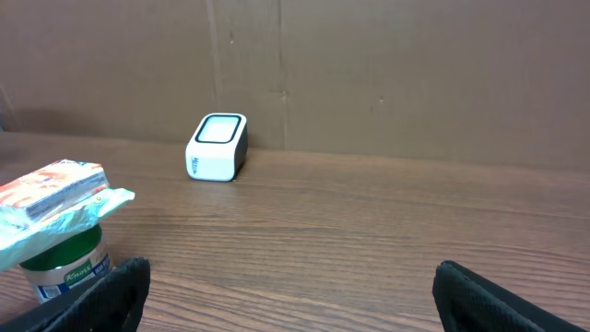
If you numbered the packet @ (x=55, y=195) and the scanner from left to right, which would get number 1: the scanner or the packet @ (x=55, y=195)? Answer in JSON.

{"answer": "the packet"}

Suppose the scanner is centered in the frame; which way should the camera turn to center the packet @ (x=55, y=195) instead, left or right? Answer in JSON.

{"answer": "left"}

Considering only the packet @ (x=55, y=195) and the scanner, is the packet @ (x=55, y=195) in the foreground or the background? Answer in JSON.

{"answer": "the foreground"}

